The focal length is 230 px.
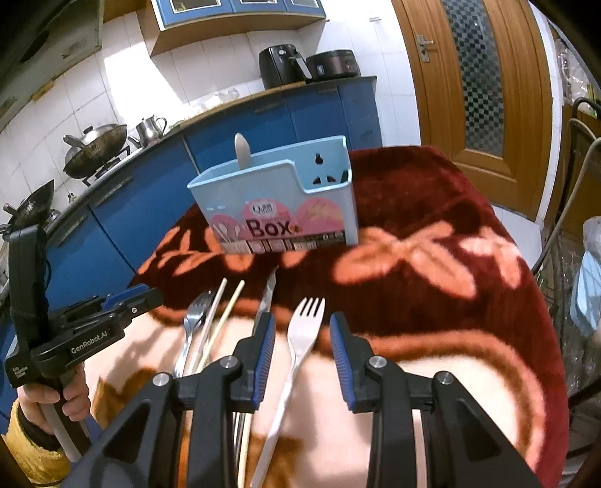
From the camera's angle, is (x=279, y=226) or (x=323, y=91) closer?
(x=279, y=226)

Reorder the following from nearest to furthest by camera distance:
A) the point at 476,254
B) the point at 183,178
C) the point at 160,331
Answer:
the point at 476,254
the point at 160,331
the point at 183,178

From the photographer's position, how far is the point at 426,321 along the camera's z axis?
0.16 meters

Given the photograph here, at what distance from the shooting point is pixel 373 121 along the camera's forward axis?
4.128 ft

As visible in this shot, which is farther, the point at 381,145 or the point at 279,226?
the point at 381,145

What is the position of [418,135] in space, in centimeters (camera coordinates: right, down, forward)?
(75.4, -80.7, 118.6)

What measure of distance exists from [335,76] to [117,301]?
146.6 centimetres

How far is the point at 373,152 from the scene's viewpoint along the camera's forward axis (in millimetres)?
448

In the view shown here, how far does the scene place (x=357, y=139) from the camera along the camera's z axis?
1.21 meters

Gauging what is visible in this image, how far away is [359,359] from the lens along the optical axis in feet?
0.28

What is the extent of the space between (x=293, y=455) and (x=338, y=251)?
200mm

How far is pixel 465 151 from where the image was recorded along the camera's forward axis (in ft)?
3.31

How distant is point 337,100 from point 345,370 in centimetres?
128.2

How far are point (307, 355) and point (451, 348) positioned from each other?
0.365 feet

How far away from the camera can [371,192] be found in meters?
0.32

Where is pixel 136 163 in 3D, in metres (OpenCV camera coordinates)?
(-0.509, -0.300, 0.534)

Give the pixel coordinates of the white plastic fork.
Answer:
(304, 334)

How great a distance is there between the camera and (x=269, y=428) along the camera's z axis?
0.13 m
